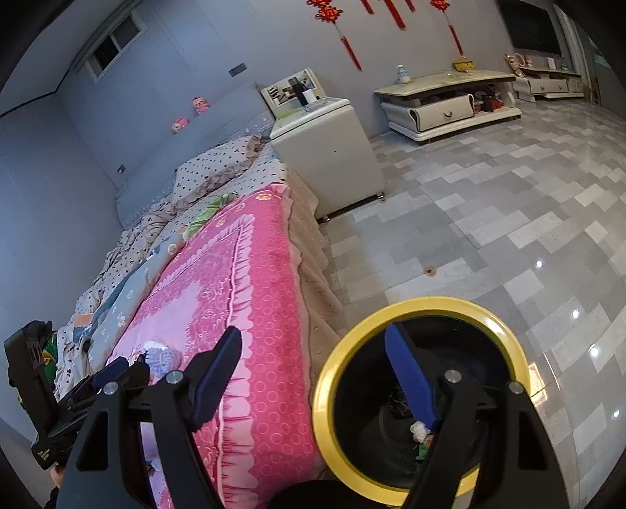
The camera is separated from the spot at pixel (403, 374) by 93mm.
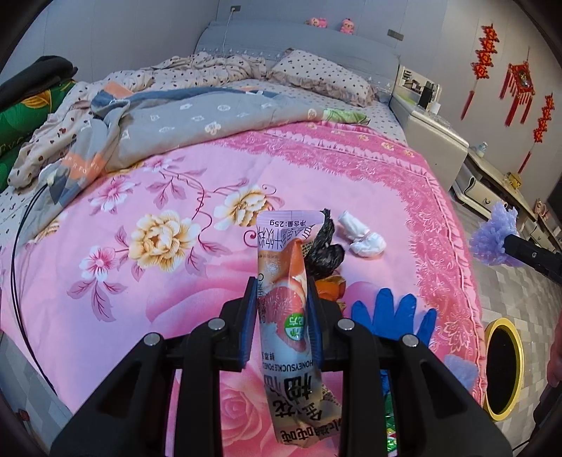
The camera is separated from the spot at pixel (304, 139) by 571mm.
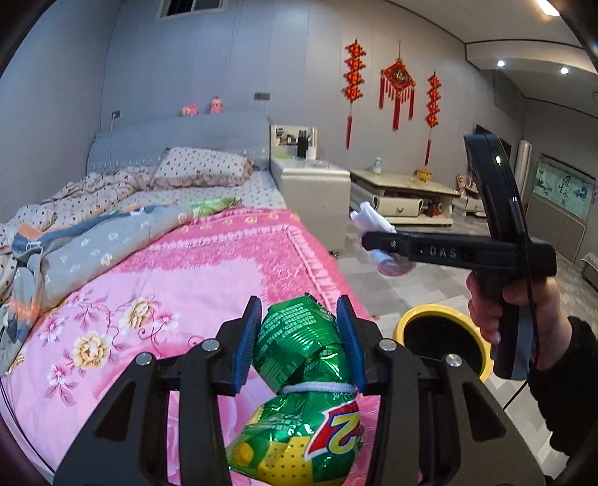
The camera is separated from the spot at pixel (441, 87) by 2241mm.
